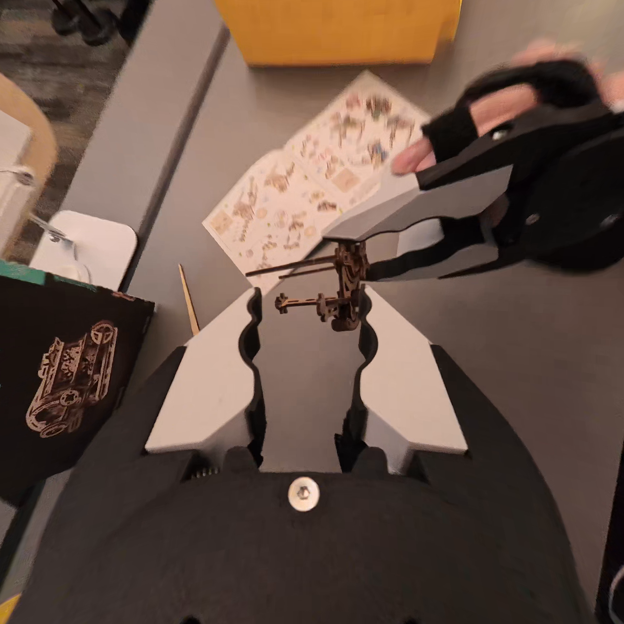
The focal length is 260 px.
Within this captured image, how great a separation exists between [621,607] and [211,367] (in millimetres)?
580

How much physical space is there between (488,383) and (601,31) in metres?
0.43

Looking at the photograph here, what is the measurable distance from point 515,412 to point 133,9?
2.38 m

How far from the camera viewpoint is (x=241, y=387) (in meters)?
0.08

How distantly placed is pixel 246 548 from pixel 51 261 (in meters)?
0.52

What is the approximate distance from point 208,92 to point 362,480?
53.3 centimetres

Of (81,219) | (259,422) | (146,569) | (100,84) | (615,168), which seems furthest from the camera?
(100,84)

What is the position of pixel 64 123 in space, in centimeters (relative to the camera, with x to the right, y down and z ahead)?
(-140.5, -106.7, 148.6)

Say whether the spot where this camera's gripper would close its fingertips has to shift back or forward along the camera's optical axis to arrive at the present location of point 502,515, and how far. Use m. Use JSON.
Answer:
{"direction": "back", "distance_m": 0.103}

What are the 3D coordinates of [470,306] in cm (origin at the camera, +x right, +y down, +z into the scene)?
(17.2, -0.5, 28.3)

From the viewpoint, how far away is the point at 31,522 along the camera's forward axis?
325mm

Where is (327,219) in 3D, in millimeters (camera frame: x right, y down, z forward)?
(19, -113, 318)

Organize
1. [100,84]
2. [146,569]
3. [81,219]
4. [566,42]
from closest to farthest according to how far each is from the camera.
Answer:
1. [146,569]
2. [566,42]
3. [81,219]
4. [100,84]

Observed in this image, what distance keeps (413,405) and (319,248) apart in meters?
0.28

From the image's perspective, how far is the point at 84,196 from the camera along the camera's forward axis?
40.8 centimetres

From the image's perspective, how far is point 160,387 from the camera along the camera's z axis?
7.7cm

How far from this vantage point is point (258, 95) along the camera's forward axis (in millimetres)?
382

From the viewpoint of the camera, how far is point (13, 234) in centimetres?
24.1

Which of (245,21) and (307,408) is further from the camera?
(245,21)

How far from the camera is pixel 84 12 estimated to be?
1.51 meters

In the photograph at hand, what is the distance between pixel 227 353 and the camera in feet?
0.29

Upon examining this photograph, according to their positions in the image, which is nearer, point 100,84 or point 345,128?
point 345,128

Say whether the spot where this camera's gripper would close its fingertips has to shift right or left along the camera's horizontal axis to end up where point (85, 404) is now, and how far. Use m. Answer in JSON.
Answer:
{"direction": "left", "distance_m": 0.246}

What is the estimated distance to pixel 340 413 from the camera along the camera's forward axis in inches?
11.31

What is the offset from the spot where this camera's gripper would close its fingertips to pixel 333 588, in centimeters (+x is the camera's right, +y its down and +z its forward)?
(0.4, 5.6, -11.3)

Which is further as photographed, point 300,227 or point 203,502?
point 300,227

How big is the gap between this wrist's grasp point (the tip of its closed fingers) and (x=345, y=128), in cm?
30.2
